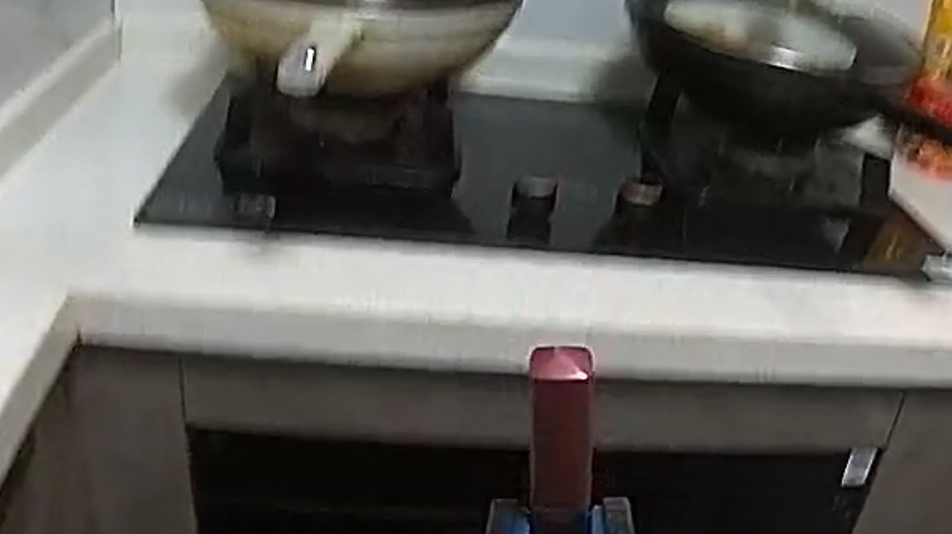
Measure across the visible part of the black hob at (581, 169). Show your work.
Physical size ≈ 70.7 cm
Endpoints: (185, 139), (891, 193)
Size in pixels = √((891 - 185)² + (193 - 139)²) = 708 px
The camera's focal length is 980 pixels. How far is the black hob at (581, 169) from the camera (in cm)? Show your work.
Depth = focal length × physical size / size in pixels = 980 × 70.7 / 708 = 97.9 cm
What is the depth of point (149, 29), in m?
1.13
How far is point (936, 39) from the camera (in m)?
1.24
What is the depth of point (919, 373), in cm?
77.6
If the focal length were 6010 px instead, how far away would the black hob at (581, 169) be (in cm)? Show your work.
Depth = focal length × physical size / size in pixels = 6010 × 70.7 / 708 = 600.2 cm
